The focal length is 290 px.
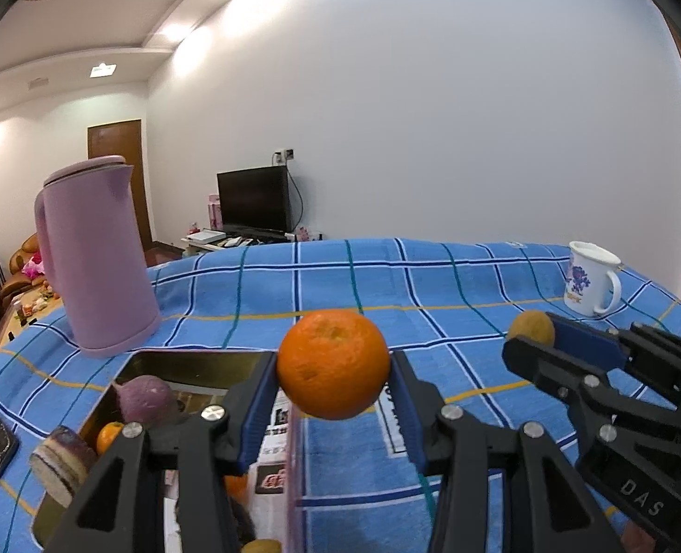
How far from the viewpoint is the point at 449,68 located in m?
1.05

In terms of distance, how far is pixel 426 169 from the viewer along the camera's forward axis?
1.32 metres

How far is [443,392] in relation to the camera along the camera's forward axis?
217 millimetres

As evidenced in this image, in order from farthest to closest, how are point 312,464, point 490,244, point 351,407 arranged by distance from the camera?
1. point 490,244
2. point 312,464
3. point 351,407

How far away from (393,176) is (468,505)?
1533 millimetres

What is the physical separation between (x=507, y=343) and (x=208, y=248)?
2157 mm

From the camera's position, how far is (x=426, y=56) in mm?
1088

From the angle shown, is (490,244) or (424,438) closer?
(424,438)

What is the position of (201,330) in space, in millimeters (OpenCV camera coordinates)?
(-167, 64, 308)

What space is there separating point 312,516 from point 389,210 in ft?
4.93

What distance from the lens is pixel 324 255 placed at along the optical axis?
0.41 meters

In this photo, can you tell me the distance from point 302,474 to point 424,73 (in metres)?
1.59

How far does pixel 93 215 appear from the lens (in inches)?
8.46

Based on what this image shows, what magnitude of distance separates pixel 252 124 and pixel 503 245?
80.57 inches

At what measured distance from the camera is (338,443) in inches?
6.98

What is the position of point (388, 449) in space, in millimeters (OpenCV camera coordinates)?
(34, 119, 168)

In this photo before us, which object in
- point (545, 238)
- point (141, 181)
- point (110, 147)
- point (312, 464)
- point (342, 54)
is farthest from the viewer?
point (141, 181)

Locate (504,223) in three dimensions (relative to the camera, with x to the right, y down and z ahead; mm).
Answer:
(780, -258, 1179)

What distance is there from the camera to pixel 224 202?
2100 mm

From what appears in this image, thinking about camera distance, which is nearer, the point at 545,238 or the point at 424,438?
the point at 424,438

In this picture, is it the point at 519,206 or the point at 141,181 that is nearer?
the point at 519,206

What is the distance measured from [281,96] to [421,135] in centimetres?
104.9

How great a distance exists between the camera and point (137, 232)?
0.956 feet
